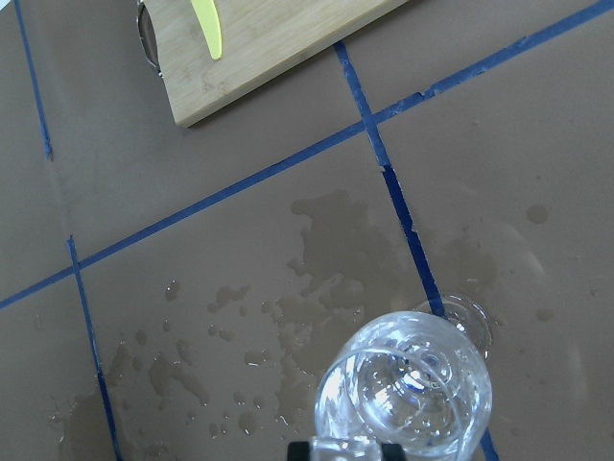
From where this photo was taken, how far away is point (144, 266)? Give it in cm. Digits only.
50.2

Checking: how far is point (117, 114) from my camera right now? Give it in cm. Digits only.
52.7

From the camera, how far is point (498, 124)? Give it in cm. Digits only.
35.1

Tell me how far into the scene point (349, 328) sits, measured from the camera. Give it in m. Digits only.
0.397

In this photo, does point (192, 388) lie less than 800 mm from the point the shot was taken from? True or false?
True.

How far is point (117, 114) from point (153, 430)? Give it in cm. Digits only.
36.4

